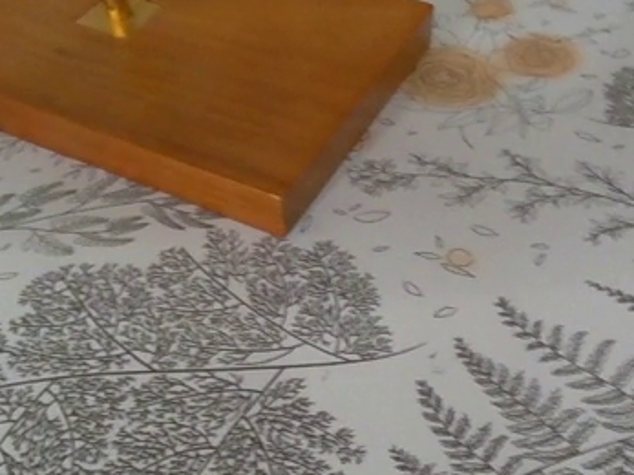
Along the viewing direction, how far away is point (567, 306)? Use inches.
8.1 in
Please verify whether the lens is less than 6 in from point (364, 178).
No
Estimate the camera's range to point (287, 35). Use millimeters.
271 mm
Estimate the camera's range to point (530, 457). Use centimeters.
17.4 cm
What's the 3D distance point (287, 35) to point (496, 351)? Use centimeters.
14.3 cm
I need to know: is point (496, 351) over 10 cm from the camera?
Yes
